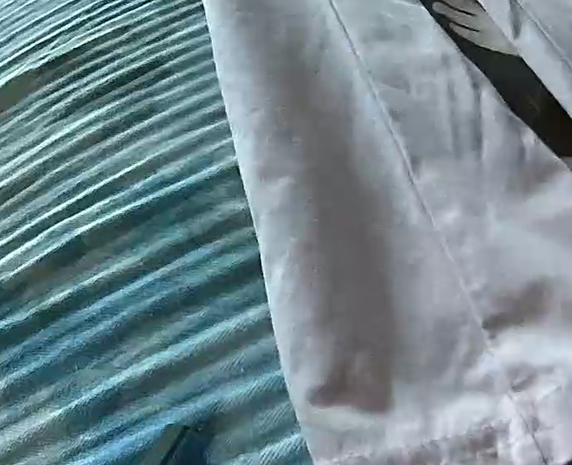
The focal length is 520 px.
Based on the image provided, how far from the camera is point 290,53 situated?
0.14m

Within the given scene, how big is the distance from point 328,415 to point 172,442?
0.03 meters

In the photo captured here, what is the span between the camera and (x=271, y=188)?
117 mm

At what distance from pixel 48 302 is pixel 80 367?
2.4cm

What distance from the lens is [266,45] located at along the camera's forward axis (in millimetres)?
146

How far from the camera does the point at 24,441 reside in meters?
0.11

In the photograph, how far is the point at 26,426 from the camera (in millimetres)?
113

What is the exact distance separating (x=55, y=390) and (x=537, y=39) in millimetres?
177

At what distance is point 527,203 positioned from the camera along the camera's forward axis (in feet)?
0.35

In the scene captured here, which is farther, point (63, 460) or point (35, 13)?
point (35, 13)

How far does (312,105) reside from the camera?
0.13 m

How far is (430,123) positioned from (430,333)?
54mm

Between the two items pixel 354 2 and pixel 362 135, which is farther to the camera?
pixel 354 2

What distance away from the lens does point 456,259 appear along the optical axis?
0.340 ft

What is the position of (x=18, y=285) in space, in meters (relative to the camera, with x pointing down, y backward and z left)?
(0.013, -0.137, 0.079)

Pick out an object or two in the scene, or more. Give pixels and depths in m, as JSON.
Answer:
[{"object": "pink shirt", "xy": [450, 198], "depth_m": 0.111}, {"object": "bed", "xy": [15, 248], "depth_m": 0.144}]

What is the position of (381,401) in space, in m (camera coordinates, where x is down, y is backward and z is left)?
(0.032, -0.092, -0.018)

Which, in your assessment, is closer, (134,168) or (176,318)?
(176,318)
